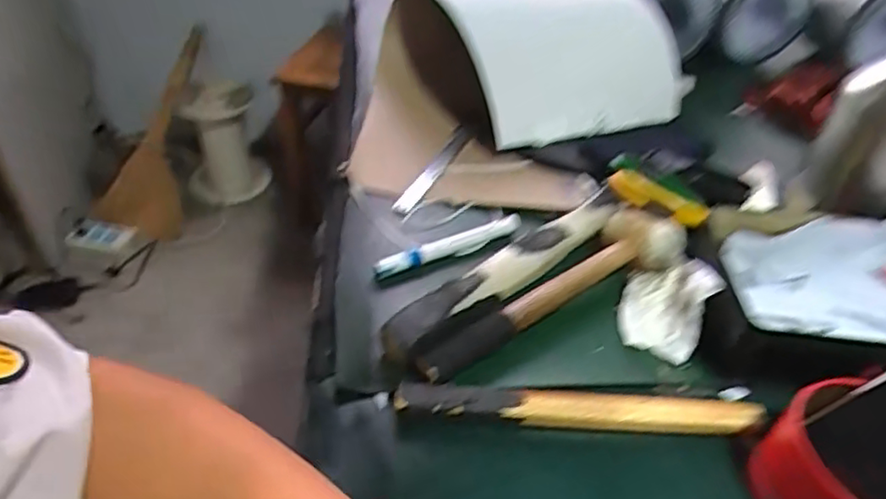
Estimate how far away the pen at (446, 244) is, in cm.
58.0
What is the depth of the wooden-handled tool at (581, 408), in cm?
45.3
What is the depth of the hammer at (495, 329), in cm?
52.1
